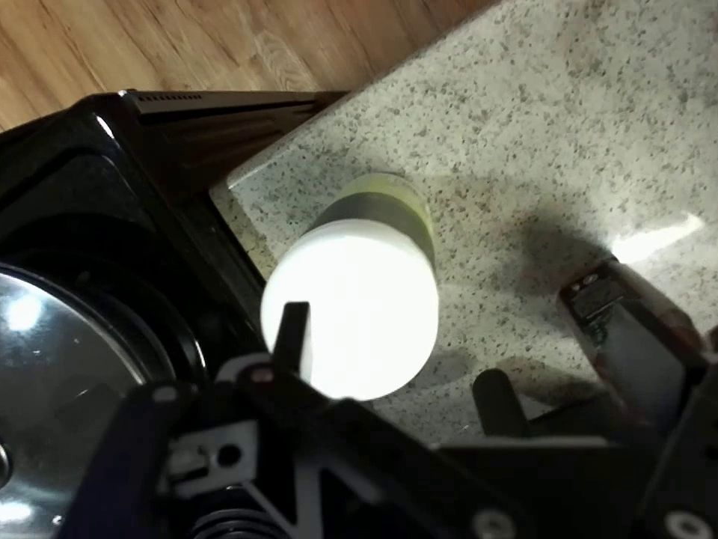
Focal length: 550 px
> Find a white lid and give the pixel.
358,306
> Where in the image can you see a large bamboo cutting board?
I can't spot any large bamboo cutting board.
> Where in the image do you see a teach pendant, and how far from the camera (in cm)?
I don't see a teach pendant.
